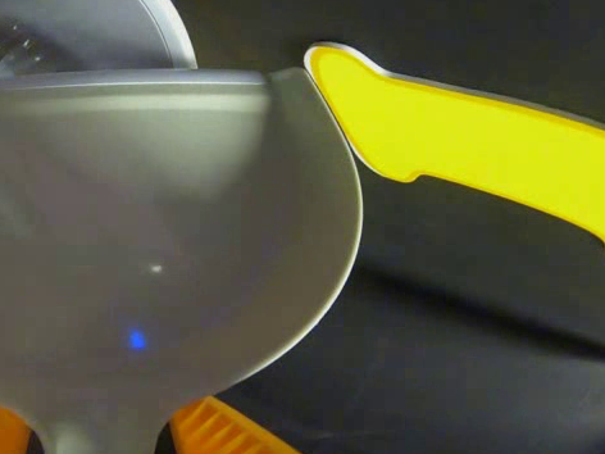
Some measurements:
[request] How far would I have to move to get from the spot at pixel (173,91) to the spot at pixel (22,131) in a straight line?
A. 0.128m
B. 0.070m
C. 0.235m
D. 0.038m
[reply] B.
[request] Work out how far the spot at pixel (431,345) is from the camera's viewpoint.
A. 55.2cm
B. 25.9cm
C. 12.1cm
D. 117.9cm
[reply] A.
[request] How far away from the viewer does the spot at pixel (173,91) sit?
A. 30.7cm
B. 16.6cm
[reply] B.
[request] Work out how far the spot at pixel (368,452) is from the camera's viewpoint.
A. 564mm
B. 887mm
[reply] A.
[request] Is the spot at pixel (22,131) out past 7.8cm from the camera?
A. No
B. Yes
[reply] B.
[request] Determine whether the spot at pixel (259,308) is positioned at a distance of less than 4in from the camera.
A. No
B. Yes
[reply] A.
